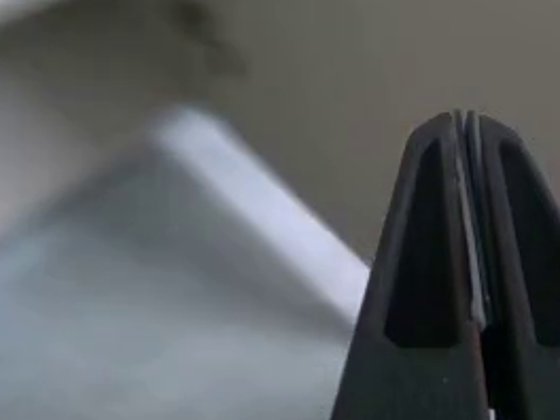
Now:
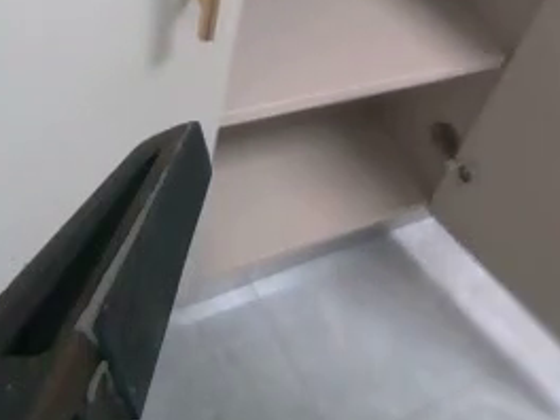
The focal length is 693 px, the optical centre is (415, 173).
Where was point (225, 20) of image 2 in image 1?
out of view
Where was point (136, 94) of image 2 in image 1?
out of view
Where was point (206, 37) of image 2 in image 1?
out of view
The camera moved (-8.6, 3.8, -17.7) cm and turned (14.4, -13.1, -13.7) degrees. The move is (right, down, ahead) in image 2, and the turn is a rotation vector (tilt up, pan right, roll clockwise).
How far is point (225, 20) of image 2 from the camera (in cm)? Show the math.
Match in image 1: out of view, so can't triangulate
Depth by eye ≈ 51.0 cm
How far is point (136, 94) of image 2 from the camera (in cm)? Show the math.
Match in image 1: out of view, so can't triangulate
Depth by eye ≈ 51.8 cm
